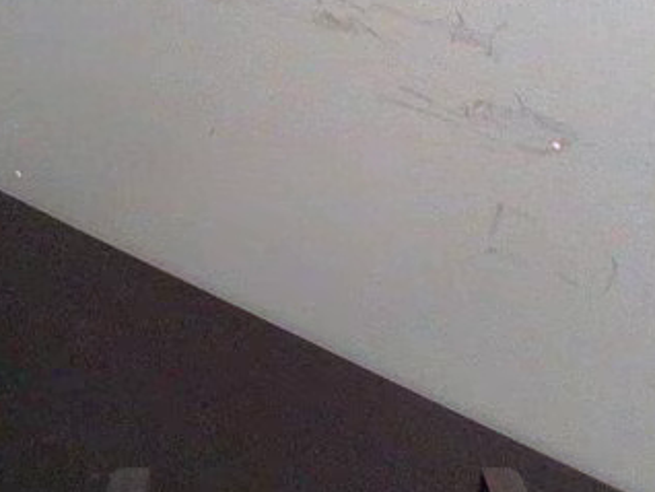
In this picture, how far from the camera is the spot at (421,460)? Roughly 40.3 cm.
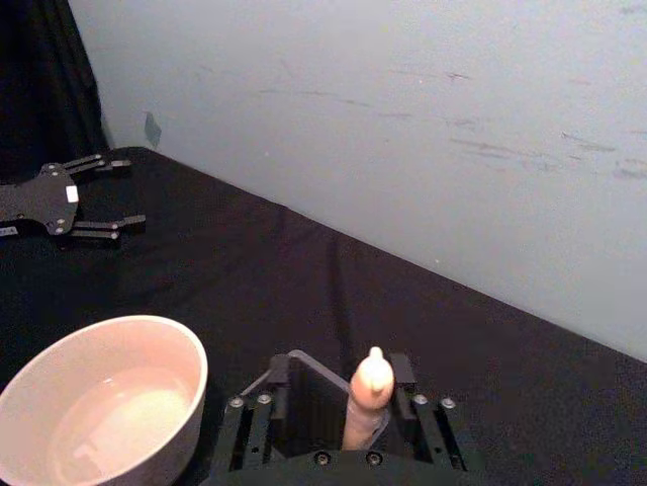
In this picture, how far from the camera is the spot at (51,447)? Roughly 27.6 cm.
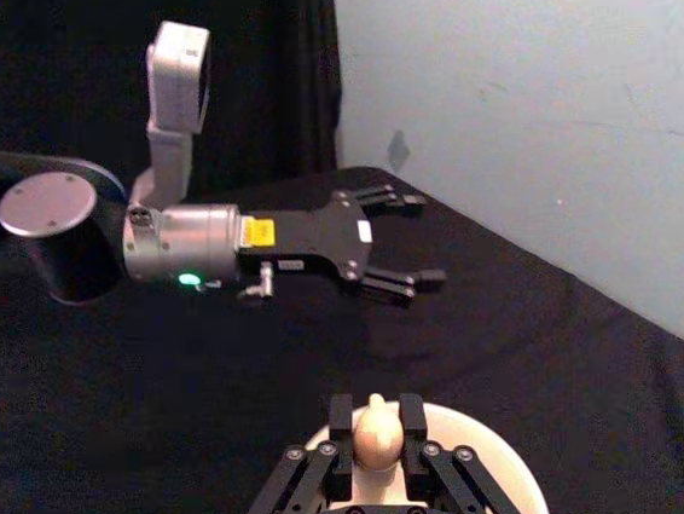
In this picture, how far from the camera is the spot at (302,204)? Roughly 74.8 cm.
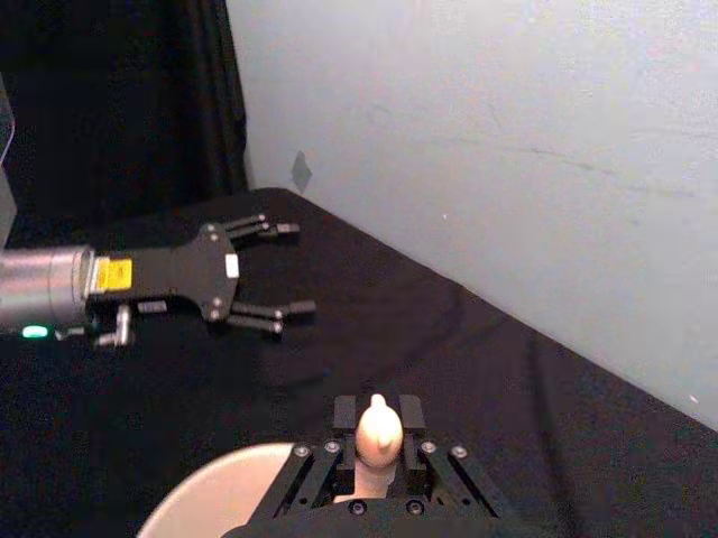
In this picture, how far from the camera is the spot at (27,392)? Roughly 39.3 cm.
